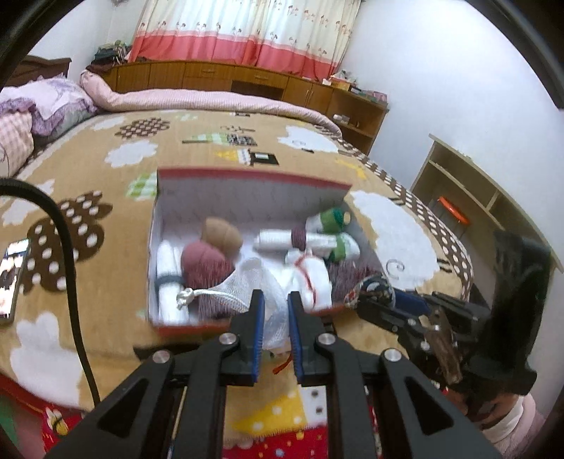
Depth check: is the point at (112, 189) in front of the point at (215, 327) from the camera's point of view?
No.
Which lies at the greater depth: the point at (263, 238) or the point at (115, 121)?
The point at (115, 121).
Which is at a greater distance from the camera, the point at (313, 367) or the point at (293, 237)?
The point at (293, 237).
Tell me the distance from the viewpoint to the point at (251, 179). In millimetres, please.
263 mm.
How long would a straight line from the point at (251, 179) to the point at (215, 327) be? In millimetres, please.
178 mm.
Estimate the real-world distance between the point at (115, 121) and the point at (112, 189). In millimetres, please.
624 mm.
